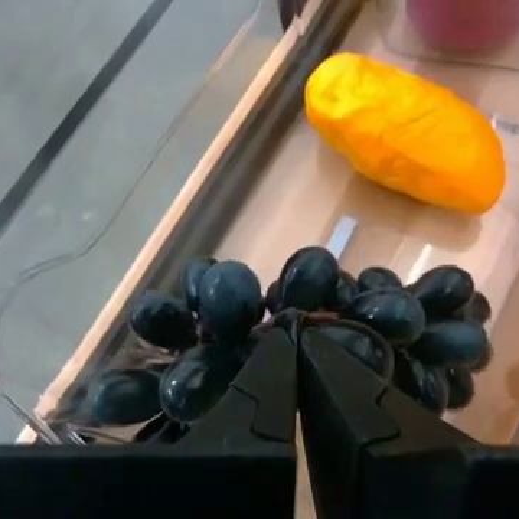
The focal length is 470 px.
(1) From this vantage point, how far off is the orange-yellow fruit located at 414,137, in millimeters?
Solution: It's 217 mm away.
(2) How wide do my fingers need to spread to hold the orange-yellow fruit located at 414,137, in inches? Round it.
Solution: About 2 in.
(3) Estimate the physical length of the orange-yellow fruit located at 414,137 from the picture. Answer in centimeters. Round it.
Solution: I'd say 11 cm.
